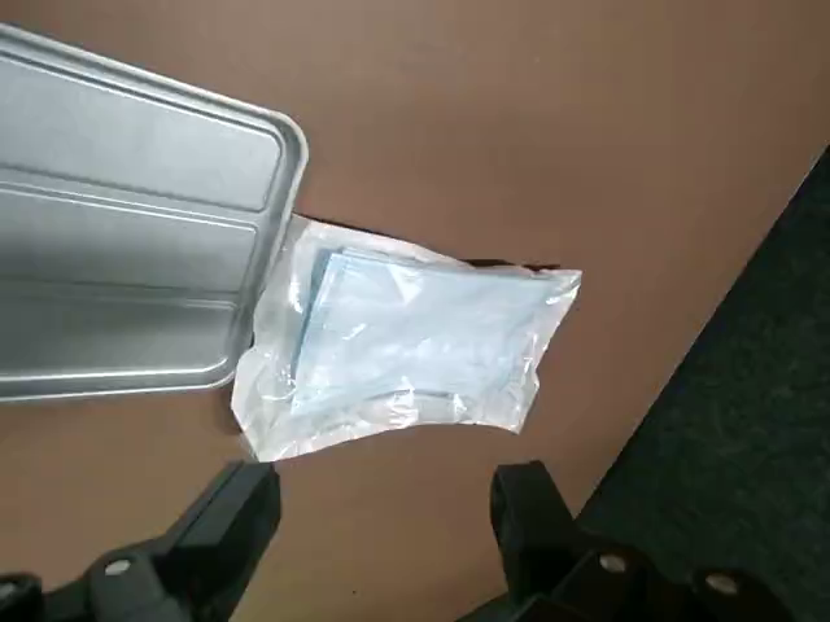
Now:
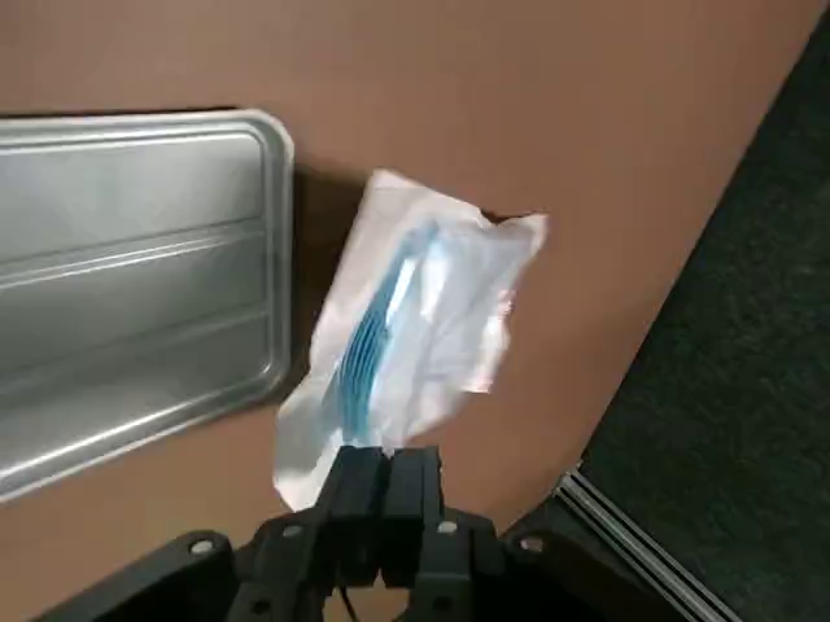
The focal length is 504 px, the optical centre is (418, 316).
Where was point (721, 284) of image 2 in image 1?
[708, 395]
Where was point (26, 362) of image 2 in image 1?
[152, 296]
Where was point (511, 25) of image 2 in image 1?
[555, 131]
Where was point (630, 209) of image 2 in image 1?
[631, 304]
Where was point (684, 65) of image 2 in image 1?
[687, 192]
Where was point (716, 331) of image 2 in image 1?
[699, 439]
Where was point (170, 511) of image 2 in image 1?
[198, 470]
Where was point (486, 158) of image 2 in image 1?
[519, 228]
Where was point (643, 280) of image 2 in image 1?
[636, 376]
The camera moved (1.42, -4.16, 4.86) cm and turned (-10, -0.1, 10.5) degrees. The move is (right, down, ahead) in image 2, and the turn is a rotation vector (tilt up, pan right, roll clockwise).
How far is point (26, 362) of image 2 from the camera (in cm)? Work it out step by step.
In image 1: (152, 296)
Lens distortion: small
Without the rotation = (152, 296) rotated by (10, 0.1, -10.5) degrees = (142, 257)
Disparity in x = 142 - 26 = 116 px
Pixels from centre = 142 - 418 = -276 px
Depth = (focal length * move right - pixels from centre * move ahead) / disparity = (504 * 1.42 - (-276) * 4.86) / 116 = (715.68 - (-1341.36)) / 116 = 2057.04 / 116 = 17.7 cm
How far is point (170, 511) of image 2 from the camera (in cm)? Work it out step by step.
In image 1: (198, 470)
Lens distortion: small
Without the rotation = (198, 470) rotated by (10, 0.1, -10.5) degrees = (231, 413)
Disparity in y = 413 - 511 = -98 px
Pixels from centre = 413 - 316 = 97 px
Depth = (focal length * move down - pixels from centre * move ahead) / disparity = (504 * (-4.16) - 97 * 4.86) / (-98) = (-2096.64 - 471.42) / (-98) = -2568.06 / (-98) = 26.2 cm
